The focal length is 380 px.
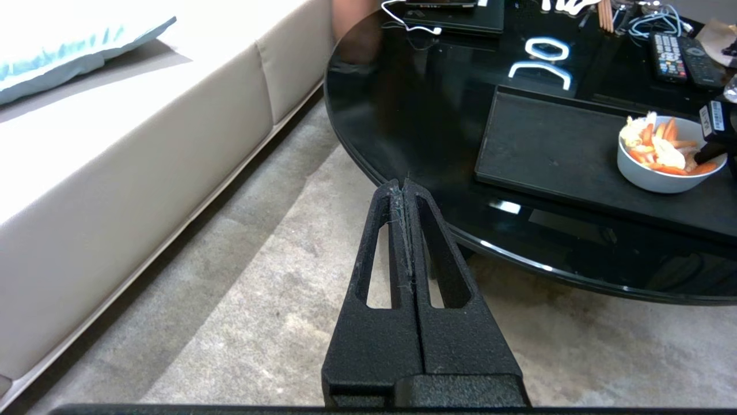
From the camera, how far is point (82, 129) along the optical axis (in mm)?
617

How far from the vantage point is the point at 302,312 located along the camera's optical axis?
85.9 centimetres

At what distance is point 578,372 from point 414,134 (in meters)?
0.61

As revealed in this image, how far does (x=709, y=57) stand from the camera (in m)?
0.74

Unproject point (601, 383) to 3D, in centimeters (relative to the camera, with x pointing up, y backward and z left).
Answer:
(-34.0, -76.1, -47.6)

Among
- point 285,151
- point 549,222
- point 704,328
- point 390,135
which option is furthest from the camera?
point 285,151

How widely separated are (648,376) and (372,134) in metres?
0.75

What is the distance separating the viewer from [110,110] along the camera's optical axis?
654 mm

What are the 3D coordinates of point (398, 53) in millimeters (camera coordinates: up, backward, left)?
(333, -772, -61)

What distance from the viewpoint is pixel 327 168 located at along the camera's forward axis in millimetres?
1191

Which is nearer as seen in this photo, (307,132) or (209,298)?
(209,298)

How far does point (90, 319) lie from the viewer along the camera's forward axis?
2.303 feet

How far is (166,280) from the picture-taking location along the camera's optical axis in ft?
2.99

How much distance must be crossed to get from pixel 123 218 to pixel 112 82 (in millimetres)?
265

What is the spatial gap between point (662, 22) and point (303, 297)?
1.07 m

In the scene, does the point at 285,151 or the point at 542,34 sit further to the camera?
the point at 285,151

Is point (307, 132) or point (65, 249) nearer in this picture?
point (65, 249)

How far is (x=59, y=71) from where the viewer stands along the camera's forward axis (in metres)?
0.67

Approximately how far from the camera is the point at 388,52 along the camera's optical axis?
775mm

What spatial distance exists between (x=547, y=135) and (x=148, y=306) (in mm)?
902

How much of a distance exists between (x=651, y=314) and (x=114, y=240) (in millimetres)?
1141

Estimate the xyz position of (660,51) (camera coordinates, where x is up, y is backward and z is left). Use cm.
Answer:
(33.4, -75.3, -59.3)

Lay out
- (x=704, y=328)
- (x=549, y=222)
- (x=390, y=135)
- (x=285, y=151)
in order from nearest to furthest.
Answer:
(x=549, y=222)
(x=390, y=135)
(x=704, y=328)
(x=285, y=151)
